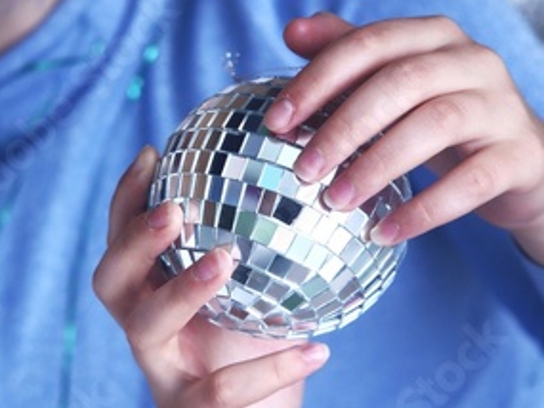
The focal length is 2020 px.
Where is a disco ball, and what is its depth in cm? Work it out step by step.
Pixel: (270, 220)
Endpoints: (188, 115), (350, 321)
Size in the image = √((350 - 188)² + (321 - 115)²) = 262 px
Real size ≈ 10.0 cm
Depth = focal length × real size / size in the image = 2020 × 10.0 / 262 = 77.1 cm
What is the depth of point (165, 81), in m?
1.092
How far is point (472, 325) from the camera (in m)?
1.066
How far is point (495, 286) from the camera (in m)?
1.024
